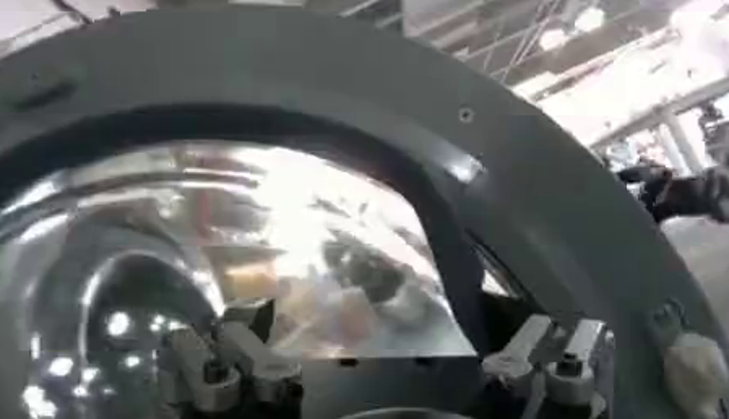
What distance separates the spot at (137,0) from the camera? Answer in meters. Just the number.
3.94
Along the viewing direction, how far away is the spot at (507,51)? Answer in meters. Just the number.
8.73
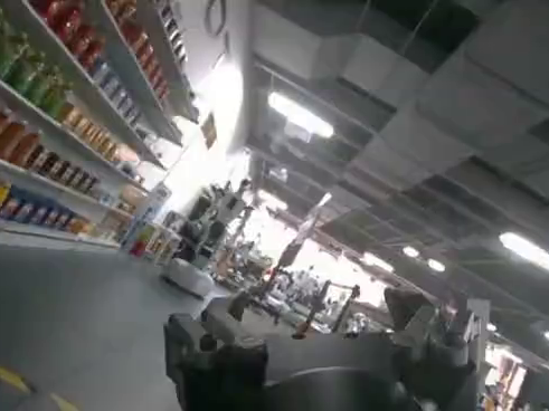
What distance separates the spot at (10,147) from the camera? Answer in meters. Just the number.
1.94
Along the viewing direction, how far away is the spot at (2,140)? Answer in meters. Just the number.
1.90
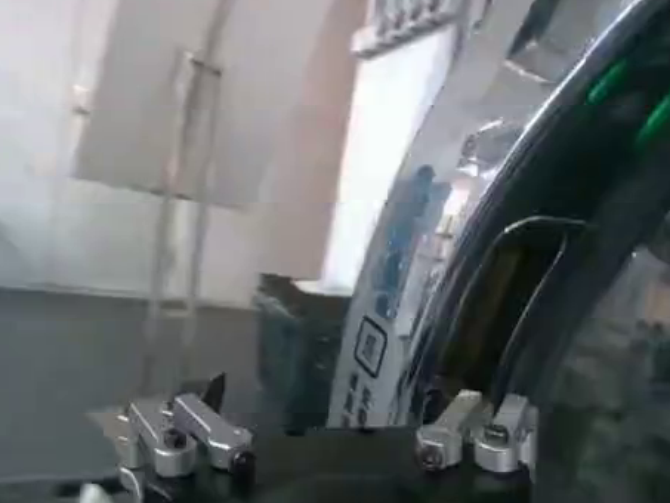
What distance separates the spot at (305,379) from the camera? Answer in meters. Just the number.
1.52
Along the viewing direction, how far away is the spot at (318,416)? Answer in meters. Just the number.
1.56
